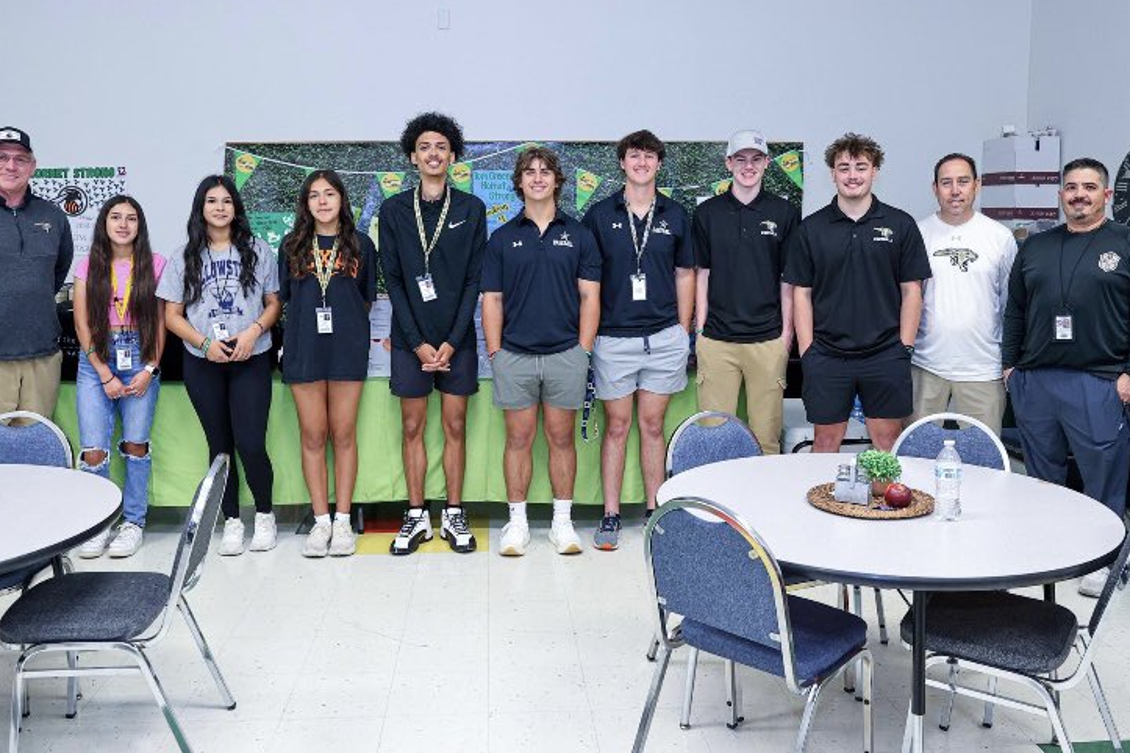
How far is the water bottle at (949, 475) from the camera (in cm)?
245.9
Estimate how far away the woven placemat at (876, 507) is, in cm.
251.4
